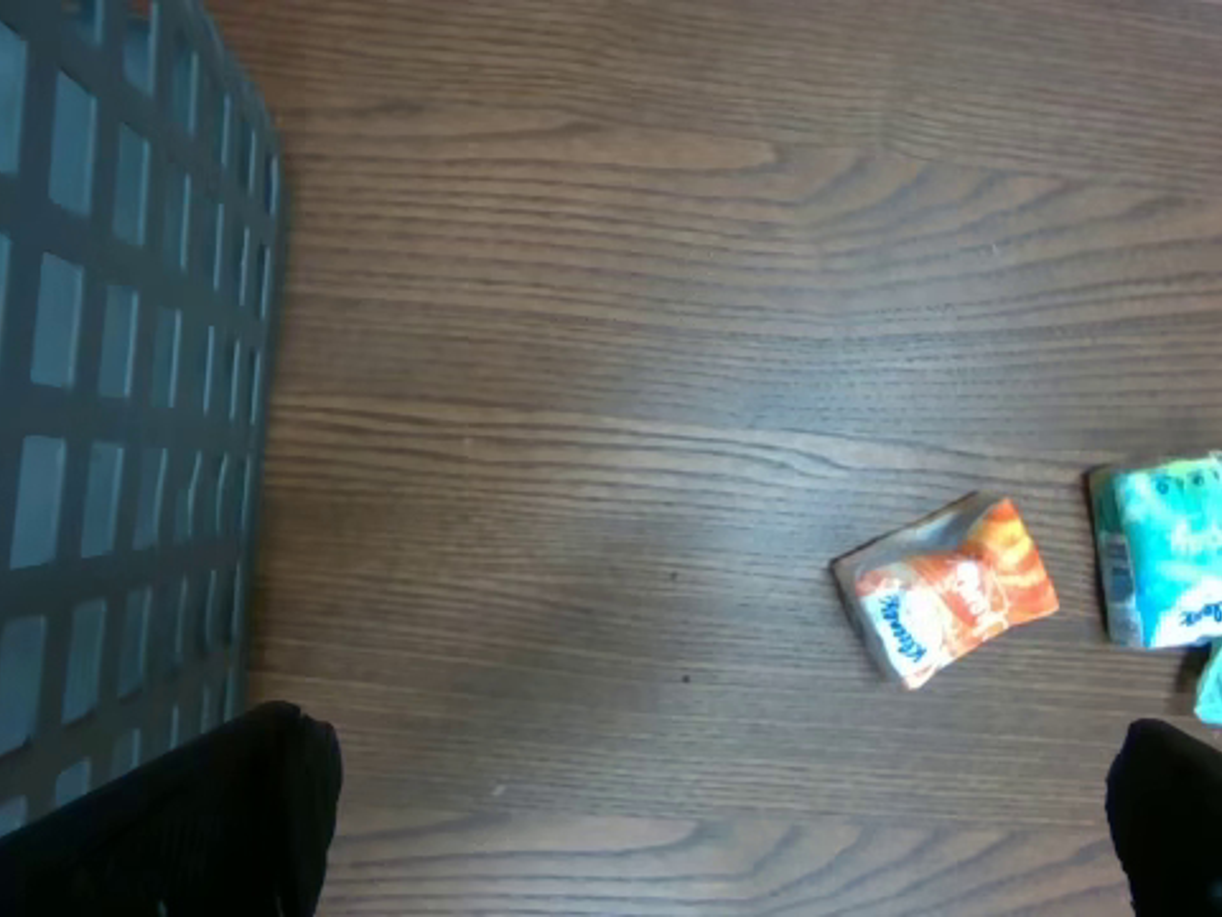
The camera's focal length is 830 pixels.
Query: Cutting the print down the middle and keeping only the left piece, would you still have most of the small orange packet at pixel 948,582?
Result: no
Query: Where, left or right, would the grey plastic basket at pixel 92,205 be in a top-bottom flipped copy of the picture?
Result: left
